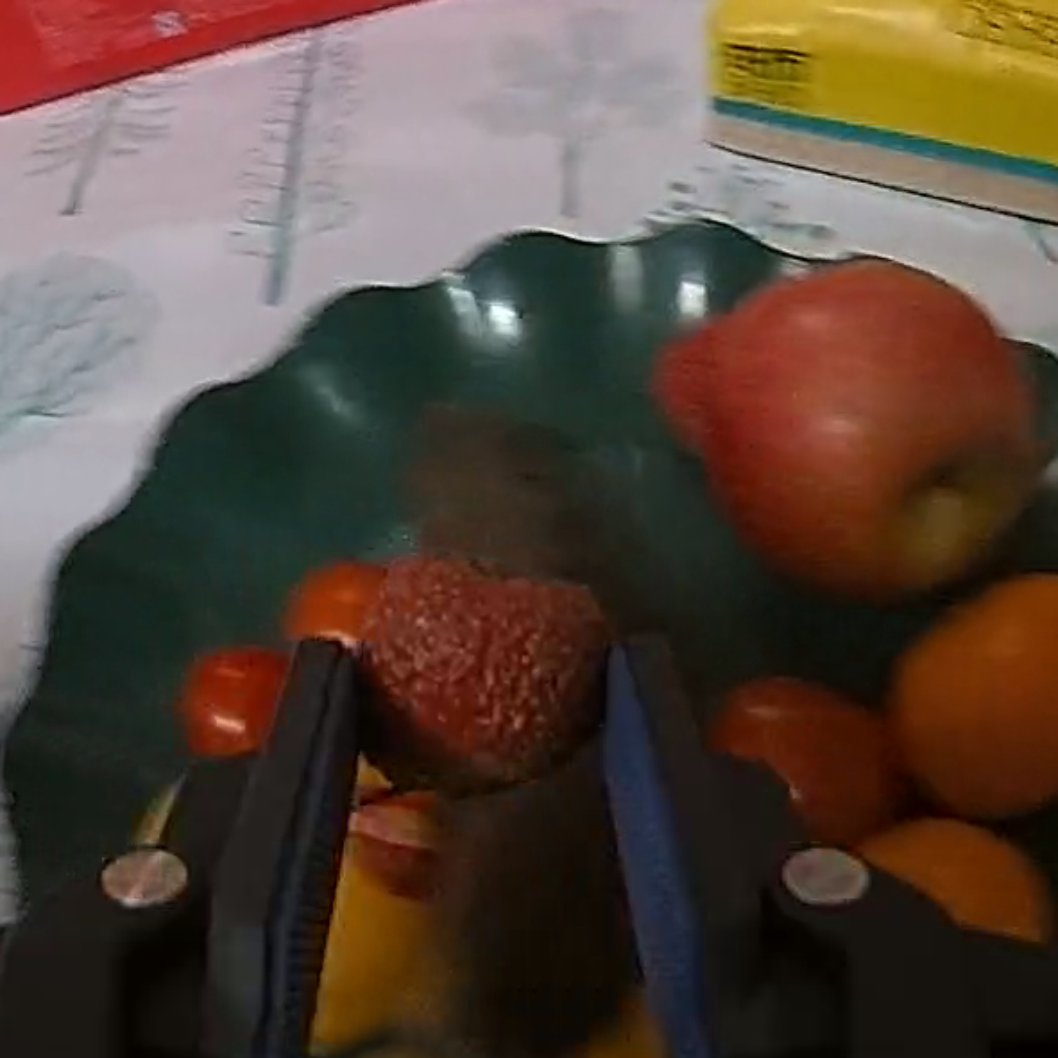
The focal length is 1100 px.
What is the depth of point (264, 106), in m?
0.392
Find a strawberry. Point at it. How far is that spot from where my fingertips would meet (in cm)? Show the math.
Where the fingertips would meet: at (490, 685), depth ≈ 12.9 cm
Strawberry: at (480, 693), depth ≈ 11.5 cm
Ahead = object depth − fingertip depth = 11.5 − 12.9 = -1.4 cm
Right of the fingertips ≈ -0.1 cm
Down from the fingertips ≈ -0.3 cm
Distance = √(ahead² + right² + down²) = √((-1.4)² + (-0.1)² + (-0.3)²) = 1.4 cm
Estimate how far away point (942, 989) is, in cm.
6.6
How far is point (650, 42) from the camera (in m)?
0.377
